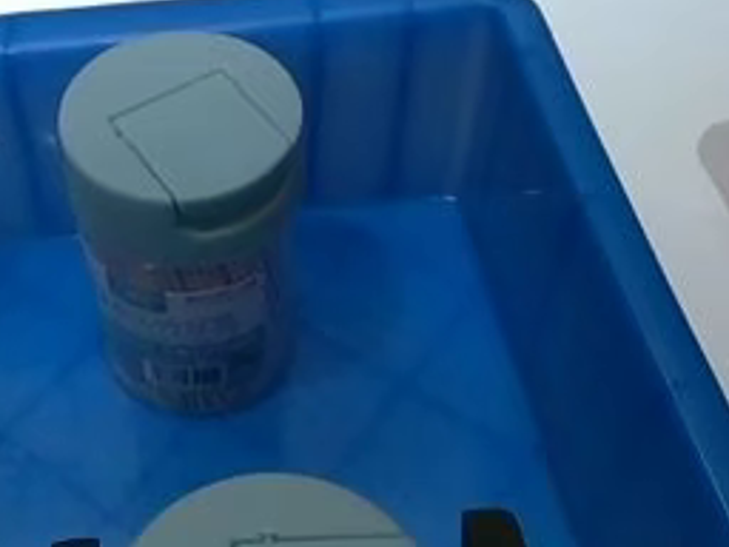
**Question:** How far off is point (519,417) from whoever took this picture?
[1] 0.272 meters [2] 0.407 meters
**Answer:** [1] 0.272 meters

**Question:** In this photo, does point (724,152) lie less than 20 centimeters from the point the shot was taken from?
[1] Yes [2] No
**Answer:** [2] No

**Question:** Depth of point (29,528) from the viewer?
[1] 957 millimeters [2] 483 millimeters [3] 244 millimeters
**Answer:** [3] 244 millimeters

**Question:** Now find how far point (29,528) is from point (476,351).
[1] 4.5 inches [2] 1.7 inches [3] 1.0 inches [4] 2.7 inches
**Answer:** [1] 4.5 inches

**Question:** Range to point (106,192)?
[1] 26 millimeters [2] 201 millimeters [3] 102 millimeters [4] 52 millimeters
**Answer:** [2] 201 millimeters

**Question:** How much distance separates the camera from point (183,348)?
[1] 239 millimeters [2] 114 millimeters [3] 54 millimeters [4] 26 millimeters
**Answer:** [1] 239 millimeters

